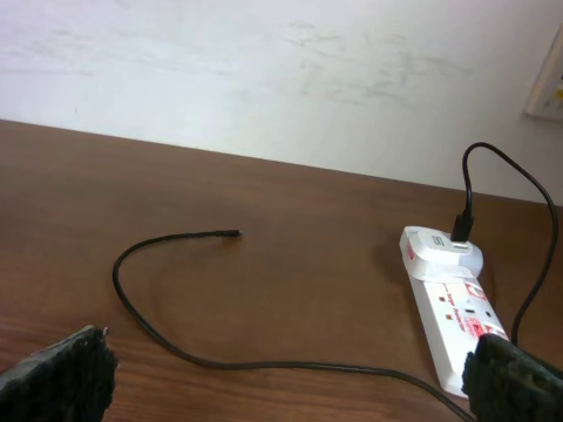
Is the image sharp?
It is a little soft, but the main objects are clear.
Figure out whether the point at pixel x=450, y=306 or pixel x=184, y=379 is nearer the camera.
pixel x=184, y=379
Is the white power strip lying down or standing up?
It is lying flat on the brown surface.
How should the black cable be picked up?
Grip it gently near its connector
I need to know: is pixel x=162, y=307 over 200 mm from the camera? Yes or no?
Yes
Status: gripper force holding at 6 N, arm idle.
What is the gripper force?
6 N
